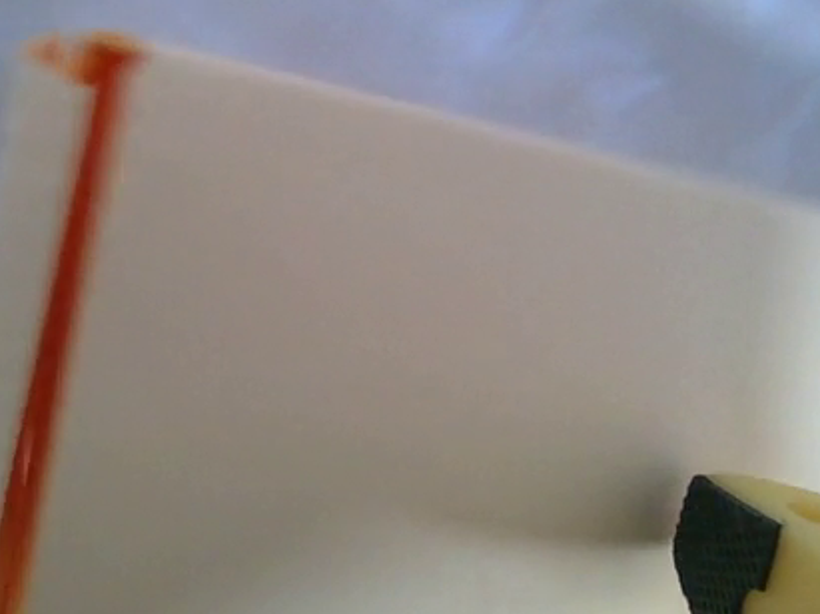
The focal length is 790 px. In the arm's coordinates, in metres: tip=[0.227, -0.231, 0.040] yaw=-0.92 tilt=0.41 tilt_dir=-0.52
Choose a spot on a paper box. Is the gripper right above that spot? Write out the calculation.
Paper box: at (398, 369)
Where the gripper would land: (277, 457)
Offset right in the image ≈ 0.018 m
Offset up in the image ≈ 0.009 m
Image right, in the arm's axes = (cos(yaw), sin(yaw)) = (cos(-0.92), sin(-0.92)) = (0.606, -0.796)
Image up, in the arm's axes = (-sin(yaw), cos(yaw)) = (0.796, 0.606)
Move = offset right × image right + offset up × image up = 0.018 × (0.606, -0.796) + 0.009 × (0.796, 0.606) = (0.018, -0.009) m
Goal = tip + move = (0.227, -0.231) + (0.018, -0.009) = (0.245, -0.240) m
Length of the move = √(0.018² + (-0.009)²) = 0.02012 m
Lined up (within 0.02 m)? 0.02012 ≥ 0.02, so no
